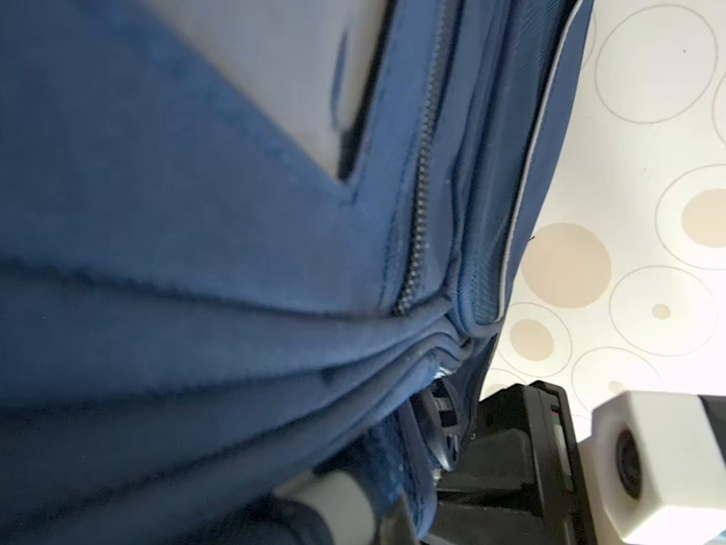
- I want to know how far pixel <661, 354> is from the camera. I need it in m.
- It's about 0.533 meters away.
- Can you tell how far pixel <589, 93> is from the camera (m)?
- 0.484 meters, roughly.
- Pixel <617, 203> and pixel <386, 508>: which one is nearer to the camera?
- Pixel <386, 508> is closer.
